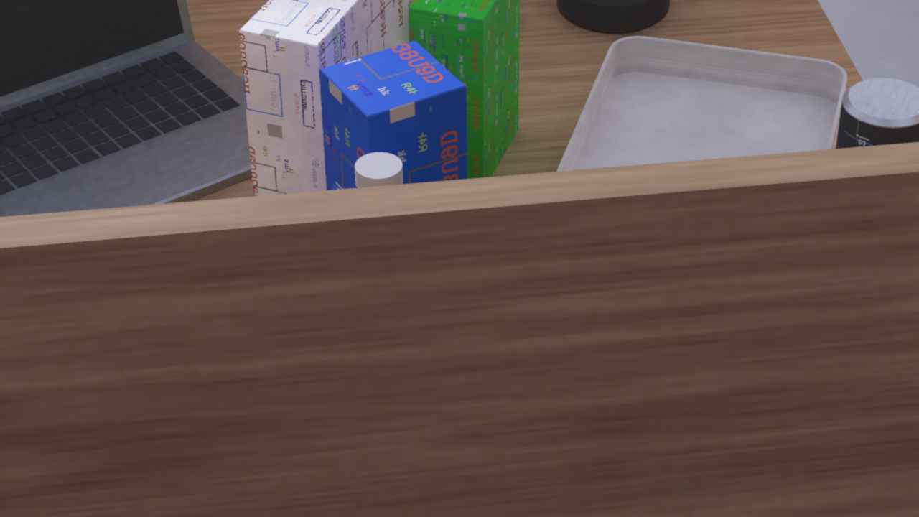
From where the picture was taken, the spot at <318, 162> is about 1.4 m away.
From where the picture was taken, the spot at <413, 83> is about 1.3 m away.
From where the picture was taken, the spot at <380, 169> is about 1.2 m away.
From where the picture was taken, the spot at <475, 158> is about 1.5 m away.
